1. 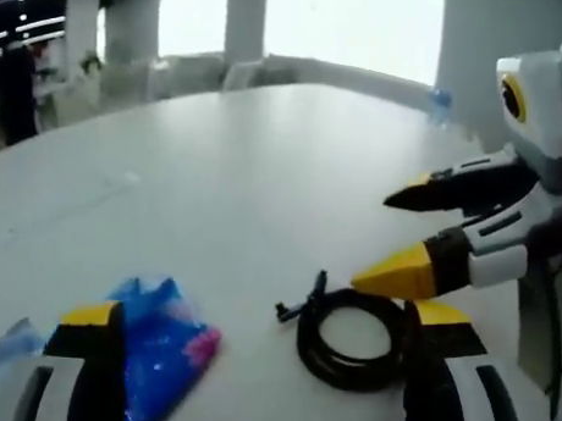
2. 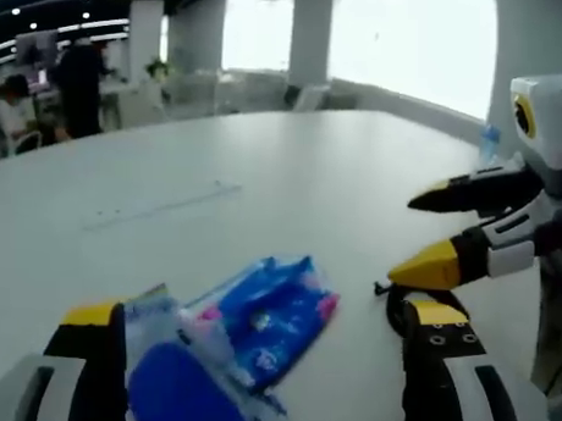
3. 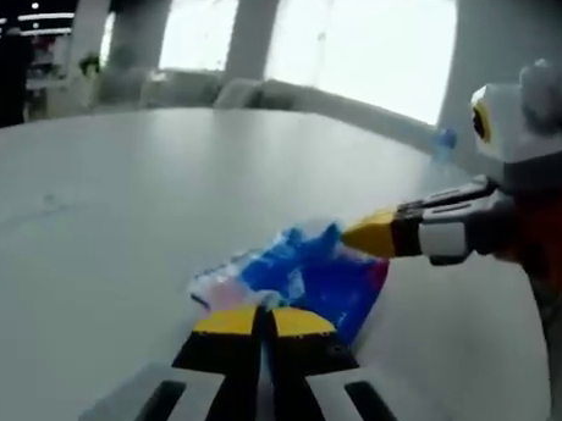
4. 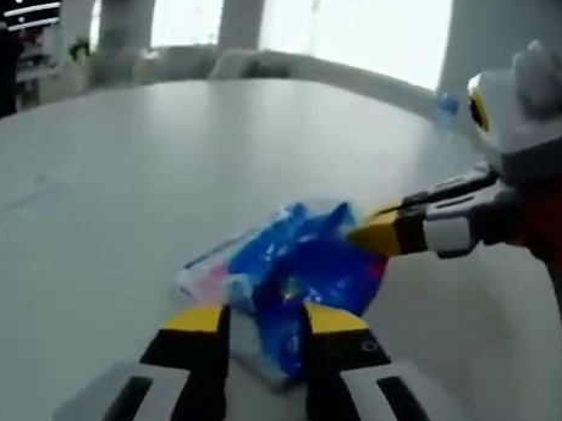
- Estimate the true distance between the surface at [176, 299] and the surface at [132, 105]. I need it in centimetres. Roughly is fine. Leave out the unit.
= 57
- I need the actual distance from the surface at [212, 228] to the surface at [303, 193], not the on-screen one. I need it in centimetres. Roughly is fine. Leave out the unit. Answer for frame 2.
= 20
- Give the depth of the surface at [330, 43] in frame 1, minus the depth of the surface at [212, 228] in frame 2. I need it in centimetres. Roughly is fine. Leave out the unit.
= 161
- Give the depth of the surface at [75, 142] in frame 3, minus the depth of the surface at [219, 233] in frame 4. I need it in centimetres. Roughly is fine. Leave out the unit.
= 20
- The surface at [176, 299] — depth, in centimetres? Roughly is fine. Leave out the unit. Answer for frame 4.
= 15
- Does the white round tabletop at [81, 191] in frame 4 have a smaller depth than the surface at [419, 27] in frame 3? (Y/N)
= Y
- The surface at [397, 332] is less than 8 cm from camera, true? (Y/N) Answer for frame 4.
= N
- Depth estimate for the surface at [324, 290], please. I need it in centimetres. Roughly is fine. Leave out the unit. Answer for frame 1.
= 22
